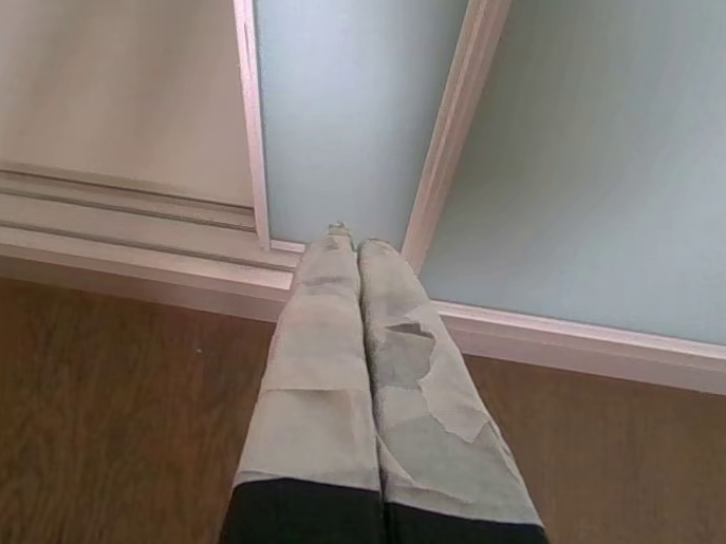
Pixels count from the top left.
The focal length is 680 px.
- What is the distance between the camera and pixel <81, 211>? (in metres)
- 0.748 m
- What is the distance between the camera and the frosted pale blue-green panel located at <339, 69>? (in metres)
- 0.485 m
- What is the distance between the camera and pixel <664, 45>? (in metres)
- 0.410 m
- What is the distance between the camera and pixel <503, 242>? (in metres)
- 0.611 m
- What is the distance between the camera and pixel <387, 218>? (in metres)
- 0.644 m
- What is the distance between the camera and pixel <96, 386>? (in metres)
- 0.728 m
